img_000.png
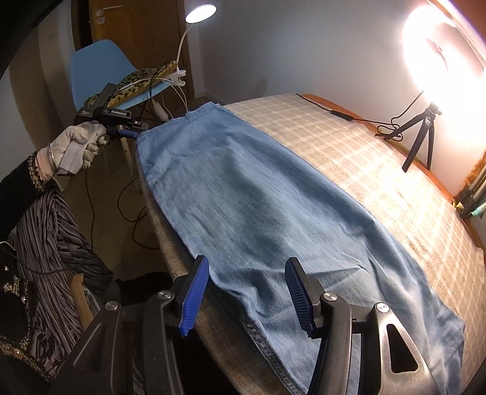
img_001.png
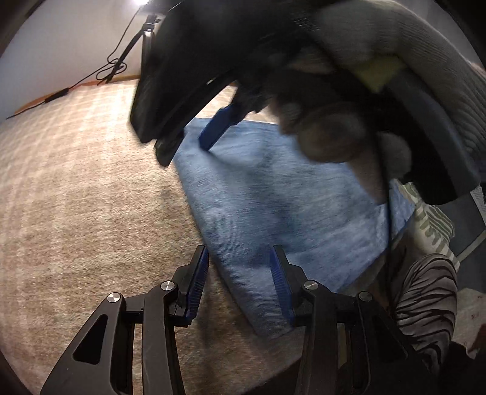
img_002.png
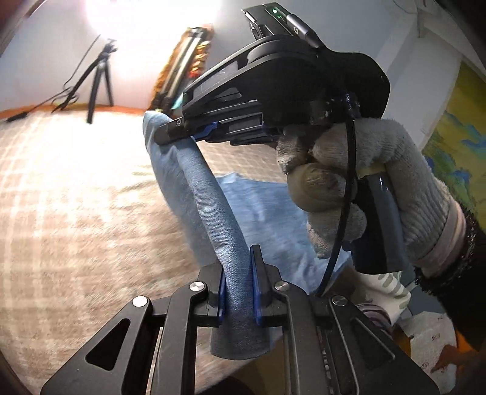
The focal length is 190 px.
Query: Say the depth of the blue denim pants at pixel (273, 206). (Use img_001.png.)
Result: Somewhere near 17.6 cm.
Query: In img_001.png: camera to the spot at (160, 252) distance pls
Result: Roughly 13.0 cm from the viewpoint.
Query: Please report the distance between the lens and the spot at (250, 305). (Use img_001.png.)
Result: It's roughly 12.0 cm from the lens.
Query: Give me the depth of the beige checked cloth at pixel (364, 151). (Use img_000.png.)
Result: Depth: 32.5 cm.
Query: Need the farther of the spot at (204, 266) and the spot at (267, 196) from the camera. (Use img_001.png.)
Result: The spot at (267, 196) is further away.
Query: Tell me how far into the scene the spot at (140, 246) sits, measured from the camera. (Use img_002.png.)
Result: It's 19.6 cm away.
